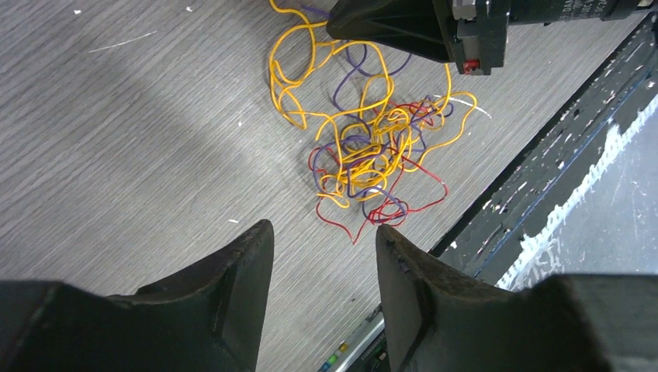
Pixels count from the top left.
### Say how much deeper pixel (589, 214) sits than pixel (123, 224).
Depth difference is 242 mm.

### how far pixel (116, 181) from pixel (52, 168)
Estimated: 32 mm.

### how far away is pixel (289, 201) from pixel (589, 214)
That's roughly 434 mm.

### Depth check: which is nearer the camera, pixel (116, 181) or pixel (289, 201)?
Pixel (116, 181) is closer.

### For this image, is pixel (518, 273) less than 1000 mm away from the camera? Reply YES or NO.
YES

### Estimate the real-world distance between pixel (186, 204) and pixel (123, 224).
Close to 39 mm.

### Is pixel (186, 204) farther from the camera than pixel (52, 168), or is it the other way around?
My answer is pixel (186, 204).

